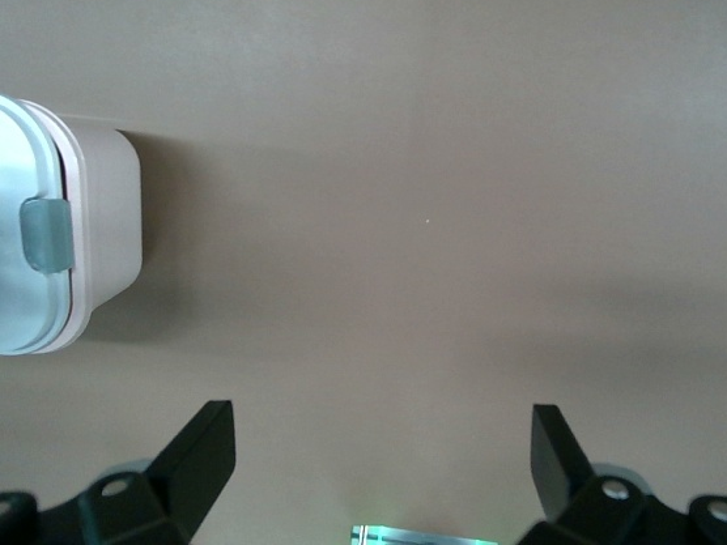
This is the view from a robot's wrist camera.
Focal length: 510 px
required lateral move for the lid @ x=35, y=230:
left
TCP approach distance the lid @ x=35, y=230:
27.2 cm
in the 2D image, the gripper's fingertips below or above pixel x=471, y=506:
above
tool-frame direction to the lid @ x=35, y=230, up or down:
up
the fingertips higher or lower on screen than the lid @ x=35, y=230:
lower
